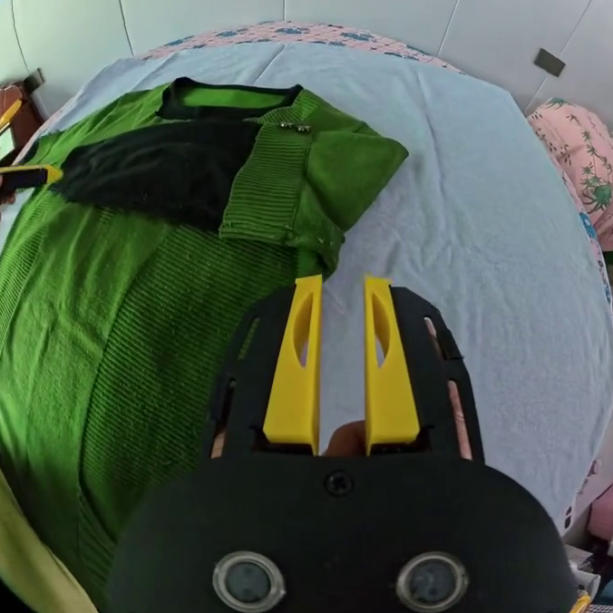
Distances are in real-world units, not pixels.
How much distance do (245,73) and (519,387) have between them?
1.870ft

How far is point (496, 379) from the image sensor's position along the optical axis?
0.499 ft

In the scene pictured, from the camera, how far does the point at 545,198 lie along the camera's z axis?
0.590ft

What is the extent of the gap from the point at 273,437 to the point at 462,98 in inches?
21.36

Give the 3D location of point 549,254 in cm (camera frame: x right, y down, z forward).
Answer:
(22.7, -4.6, 16.3)

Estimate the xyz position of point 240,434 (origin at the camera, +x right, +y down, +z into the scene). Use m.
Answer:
(-0.019, 0.035, 0.064)

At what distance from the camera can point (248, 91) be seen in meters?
0.288

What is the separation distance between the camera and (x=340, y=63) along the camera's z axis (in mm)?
338

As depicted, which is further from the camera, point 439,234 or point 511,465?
point 439,234

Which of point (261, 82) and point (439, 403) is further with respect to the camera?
point (261, 82)

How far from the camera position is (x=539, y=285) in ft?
0.524

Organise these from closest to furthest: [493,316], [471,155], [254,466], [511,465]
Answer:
[254,466]
[511,465]
[493,316]
[471,155]

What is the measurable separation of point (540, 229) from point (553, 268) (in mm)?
47

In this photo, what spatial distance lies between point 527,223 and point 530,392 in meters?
0.168

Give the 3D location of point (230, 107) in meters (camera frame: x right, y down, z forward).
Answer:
(-0.111, -0.260, 0.267)

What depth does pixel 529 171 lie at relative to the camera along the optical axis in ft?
0.650

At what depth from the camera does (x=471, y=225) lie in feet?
0.674

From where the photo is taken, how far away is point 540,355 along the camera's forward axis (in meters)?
0.142

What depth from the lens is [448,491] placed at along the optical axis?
40mm

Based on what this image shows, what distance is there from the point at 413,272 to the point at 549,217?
17.8 cm

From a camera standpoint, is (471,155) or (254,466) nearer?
(254,466)

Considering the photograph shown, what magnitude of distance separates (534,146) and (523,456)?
377mm

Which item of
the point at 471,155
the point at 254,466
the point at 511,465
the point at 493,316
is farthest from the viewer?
the point at 471,155
